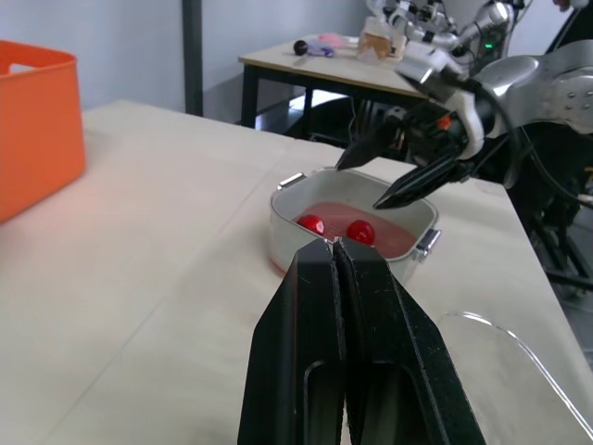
[request] Can you tell how far the spot at pixel column 210, row 312 is from the camera, in centimetres? A rough figure will do. Just the number.
[reply] 33
[request] How far from the spot at pixel column 210, row 312 is the spot at pixel column 403, row 178, in centimetres? A rough figure will do. Just the number.
[reply] 20
[request] Need depth of the spot at pixel column 296, row 46 from the camera. Answer in centimetres. A rough figure will do. Just the number.
[reply] 141
[request] Please report the distance between the lens and the spot at pixel column 403, row 178. Answer in centimetres. A rough figure will do. Just the number.
[reply] 30
[request] If you measured straight from the spot at pixel column 208, row 293 to the spot at pixel column 427, row 151 with a ruler, what would you get, in centimetres? A rough figure will do. Just the number.
[reply] 24
[request] Where along the depth axis is the spot at pixel column 68, row 412, counting from the camera, in centimetres? A rough figure will do. Just the number.
[reply] 24
[request] Where along the depth axis is the spot at pixel column 427, row 151, counting from the camera, in centimetres? A rough figure will do. Just the number.
[reply] 31
